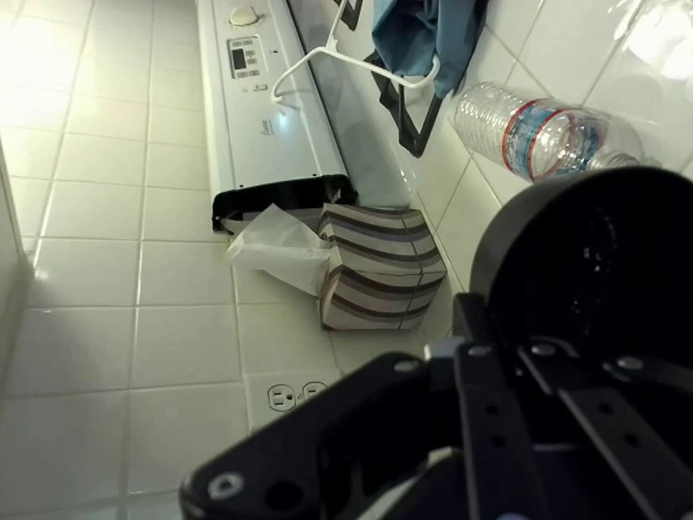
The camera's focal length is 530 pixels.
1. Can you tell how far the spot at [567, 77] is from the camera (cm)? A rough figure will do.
44cm
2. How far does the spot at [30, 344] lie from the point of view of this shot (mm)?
572mm
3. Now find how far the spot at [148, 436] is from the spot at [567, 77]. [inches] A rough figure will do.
20in
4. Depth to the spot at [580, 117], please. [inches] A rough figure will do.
14in
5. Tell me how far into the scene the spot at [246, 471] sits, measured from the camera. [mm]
90mm
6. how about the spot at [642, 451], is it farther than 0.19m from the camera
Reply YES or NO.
NO
